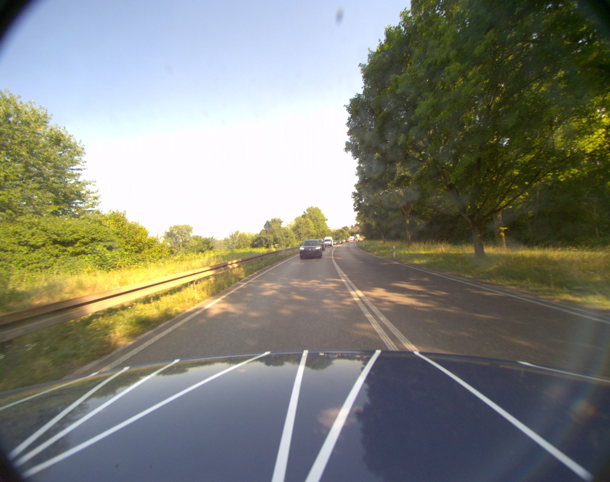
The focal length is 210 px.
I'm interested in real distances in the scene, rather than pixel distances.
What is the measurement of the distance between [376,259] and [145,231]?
18.4 metres

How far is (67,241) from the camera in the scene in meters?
9.98

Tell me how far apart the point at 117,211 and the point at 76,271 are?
6114 mm

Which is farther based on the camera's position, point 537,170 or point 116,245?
point 116,245

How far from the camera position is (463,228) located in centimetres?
2949

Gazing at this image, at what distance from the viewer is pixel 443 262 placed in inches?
496

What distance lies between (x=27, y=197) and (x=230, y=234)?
138 feet

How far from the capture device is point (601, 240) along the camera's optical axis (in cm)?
1719

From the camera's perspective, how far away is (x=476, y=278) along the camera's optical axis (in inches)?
328

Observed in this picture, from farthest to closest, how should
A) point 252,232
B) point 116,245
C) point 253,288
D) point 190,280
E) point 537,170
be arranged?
point 252,232, point 116,245, point 537,170, point 253,288, point 190,280

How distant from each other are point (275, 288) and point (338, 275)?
10.8ft

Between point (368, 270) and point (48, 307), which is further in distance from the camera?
point (368, 270)

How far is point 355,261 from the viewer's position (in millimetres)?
16132

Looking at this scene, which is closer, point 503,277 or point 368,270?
point 503,277

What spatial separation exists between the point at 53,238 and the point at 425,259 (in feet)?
66.3

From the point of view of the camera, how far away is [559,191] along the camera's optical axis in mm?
21399

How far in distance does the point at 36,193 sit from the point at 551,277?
2129 centimetres

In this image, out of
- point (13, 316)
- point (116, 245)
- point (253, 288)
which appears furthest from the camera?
point (116, 245)

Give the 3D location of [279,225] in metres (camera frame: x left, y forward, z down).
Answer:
(6.38, 51.60, -4.21)

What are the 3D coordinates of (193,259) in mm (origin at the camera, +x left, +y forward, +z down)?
(7883, 14916, 1080)

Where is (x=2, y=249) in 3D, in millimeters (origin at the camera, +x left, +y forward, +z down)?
(11906, 8410, 247)

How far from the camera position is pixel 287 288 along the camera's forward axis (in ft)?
24.7

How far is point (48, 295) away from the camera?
491 cm
